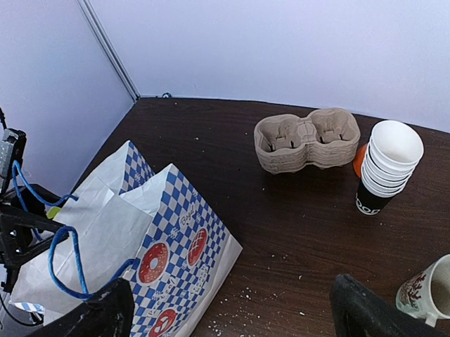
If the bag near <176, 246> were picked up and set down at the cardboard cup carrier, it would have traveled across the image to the right.
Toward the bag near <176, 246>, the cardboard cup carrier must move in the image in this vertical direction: down.
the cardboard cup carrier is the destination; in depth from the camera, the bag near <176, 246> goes farther
